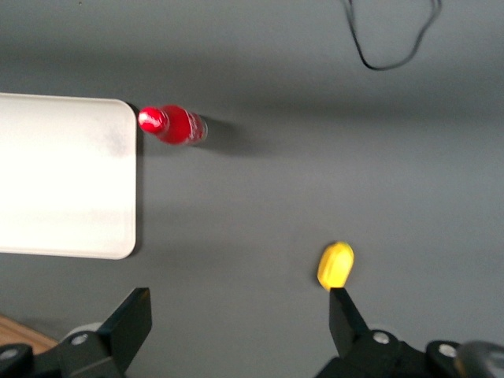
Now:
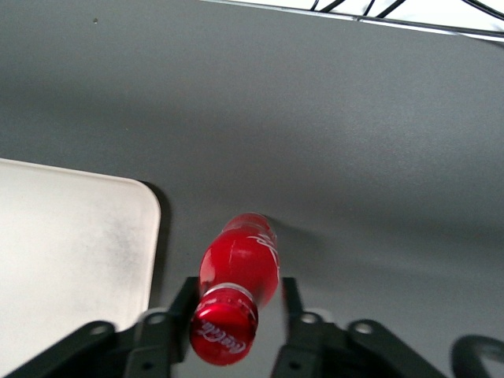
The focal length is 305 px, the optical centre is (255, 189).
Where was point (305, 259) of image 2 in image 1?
[226, 139]
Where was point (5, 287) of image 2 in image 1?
[50, 176]
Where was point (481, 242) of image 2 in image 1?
[332, 118]
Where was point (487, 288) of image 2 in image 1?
[339, 146]
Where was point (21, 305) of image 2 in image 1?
[61, 186]
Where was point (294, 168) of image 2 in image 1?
[213, 83]
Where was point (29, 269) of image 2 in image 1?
[62, 163]
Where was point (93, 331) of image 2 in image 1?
on the gripper
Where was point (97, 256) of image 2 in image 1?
[101, 150]
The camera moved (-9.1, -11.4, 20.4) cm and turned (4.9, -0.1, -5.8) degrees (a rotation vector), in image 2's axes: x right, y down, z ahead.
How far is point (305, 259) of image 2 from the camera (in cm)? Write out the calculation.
Same point in image 1: (226, 139)
Lens distortion: small
With the camera's turn undone = (226, 139) rotated by (-4.9, 0.1, 5.8) degrees = (231, 163)
Parallax in y = 163 − 259 = -96 px
Pixels from centre = 163 − 189 = -26 px
Depth = (focal length × move down − pixels from centre × move ahead) ÷ parallax = (305 × (-11.4) − (-26) × 20.4) ÷ (-96) = (-3477 − (-530.4)) ÷ (-96) = -2946.6 ÷ (-96) = 30.7 cm
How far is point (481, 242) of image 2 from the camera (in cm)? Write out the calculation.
Same point in image 1: (332, 118)
Lens distortion: small
With the camera's turn undone = (332, 118) rotated by (-4.9, 0.1, 5.8) degrees = (337, 153)
Parallax in x = 337 − 481 = -144 px
Pixels from centre = 337 − 255 = 82 px
Depth = (focal length × move right − pixels from centre × move ahead) ÷ parallax = (305 × (-9.1) − 82 × 20.4) ÷ (-144) = (-2775.5 − 1672.8) ÷ (-144) = -4448.3 ÷ (-144) = 30.9 cm
